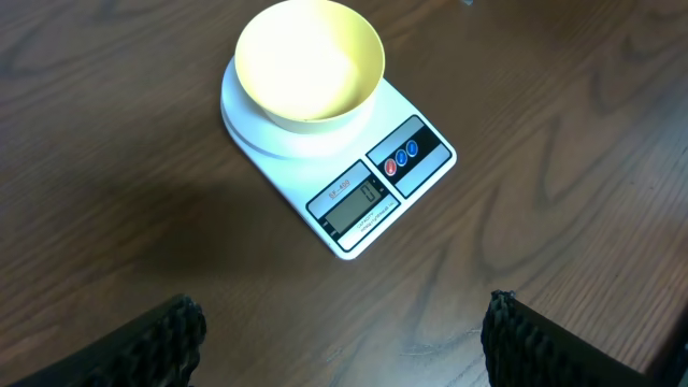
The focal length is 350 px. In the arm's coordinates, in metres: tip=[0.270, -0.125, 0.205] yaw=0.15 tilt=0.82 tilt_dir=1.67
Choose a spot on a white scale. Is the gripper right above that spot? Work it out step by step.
White scale: at (352, 173)
Spot straight below the gripper: (331, 322)
Gap right in the picture: about 0.015 m
Gap up in the picture: about 0.127 m
Picture right, in the arm's axes = (cos(yaw), sin(yaw)) = (cos(0.15), sin(0.15)) = (0.989, 0.149)
Picture up, in the arm's axes = (-sin(yaw), cos(yaw)) = (-0.149, 0.989)
Move = gap right * picture right + gap up * picture up = 0.015 * (0.989, 0.149) + 0.127 * (-0.149, 0.989) = (-0.004, 0.128) m
Goal = tip + move = (0.270, -0.125) + (-0.004, 0.128) = (0.266, 0.003) m
Length of the move = sqrt((-0.004)^2 + 0.128^2) = 0.128 m
Lined up (within 0.02 m)? 0.128 >= 0.02, so no
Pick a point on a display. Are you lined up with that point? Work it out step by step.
Display: at (363, 197)
Spot straight below the gripper: (331, 322)
Gap right in the picture: about 0.026 m
Gap up in the picture: about 0.106 m
Picture right, in the arm's axes = (cos(yaw), sin(yaw)) = (cos(0.15), sin(0.15)) = (0.989, 0.149)
Picture up, in the arm's axes = (-sin(yaw), cos(yaw)) = (-0.149, 0.989)
Move = gap right * picture right + gap up * picture up = 0.026 * (0.989, 0.149) + 0.106 * (-0.149, 0.989) = (0.010, 0.109) m
Goal = tip + move = (0.270, -0.125) + (0.010, 0.109) = (0.280, -0.016) m
Length of the move = sqrt(0.010^2 + 0.109^2) = 0.109 m
Lined up (within 0.02 m)? 0.109 >= 0.02, so no
